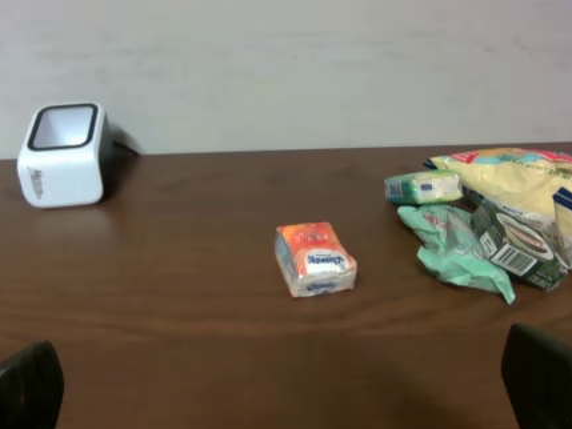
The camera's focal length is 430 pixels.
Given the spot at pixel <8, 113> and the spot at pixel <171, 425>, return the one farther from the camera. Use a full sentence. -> Given the spot at pixel <8, 113> and the spot at pixel <171, 425>, the farther one from the lens is the spot at pixel <8, 113>.
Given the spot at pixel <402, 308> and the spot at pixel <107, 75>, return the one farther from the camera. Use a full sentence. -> Given the spot at pixel <402, 308> and the spot at pixel <107, 75>, the farther one from the lens is the spot at pixel <107, 75>.
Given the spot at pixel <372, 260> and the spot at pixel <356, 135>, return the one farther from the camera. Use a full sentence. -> Given the spot at pixel <372, 260> and the spot at pixel <356, 135>, the farther one from the lens is the spot at pixel <356, 135>.
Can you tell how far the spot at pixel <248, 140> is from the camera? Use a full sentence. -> The z-distance from the camera to the spot at pixel <248, 140> is 610 millimeters.
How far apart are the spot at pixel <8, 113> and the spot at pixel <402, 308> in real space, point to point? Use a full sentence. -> distance from the spot at pixel <8, 113> to the spot at pixel <402, 308> is roughly 558 millimeters
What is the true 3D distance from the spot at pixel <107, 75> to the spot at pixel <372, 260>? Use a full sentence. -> The Euclidean distance from the spot at pixel <107, 75> to the spot at pixel <372, 260> measures 409 millimeters.
